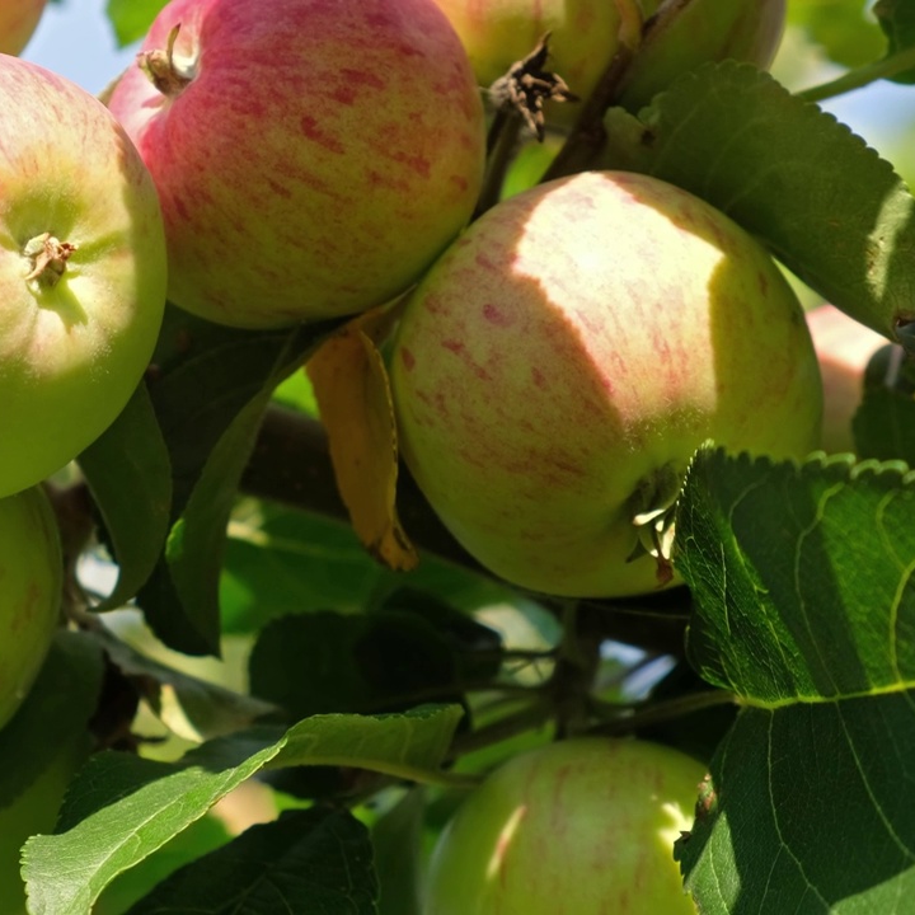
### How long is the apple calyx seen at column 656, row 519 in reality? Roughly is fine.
~2cm.

